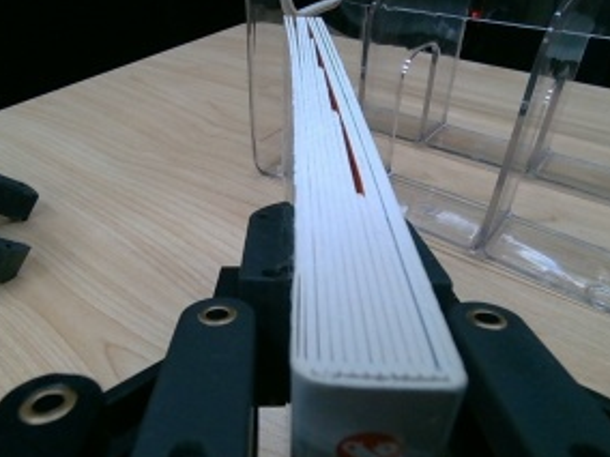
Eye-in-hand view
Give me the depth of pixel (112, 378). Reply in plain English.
The camera sees pixel (112, 378) at a depth of 20.1 centimetres.
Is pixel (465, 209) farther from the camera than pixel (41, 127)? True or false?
false
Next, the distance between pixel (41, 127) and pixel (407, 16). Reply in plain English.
Measured point to point, pixel (41, 127) and pixel (407, 16) are 32.0 centimetres apart.
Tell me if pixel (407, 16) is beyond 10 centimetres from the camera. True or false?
true
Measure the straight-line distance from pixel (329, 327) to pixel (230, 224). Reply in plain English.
A straight line from pixel (329, 327) to pixel (230, 224) would be 23.0 centimetres long.
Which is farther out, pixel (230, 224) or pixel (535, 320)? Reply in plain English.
Ranking pixel (230, 224) and pixel (535, 320) by depth, the farther comes out as pixel (230, 224).
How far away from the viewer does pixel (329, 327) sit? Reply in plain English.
The scene depth at pixel (329, 327) is 6.3 centimetres.
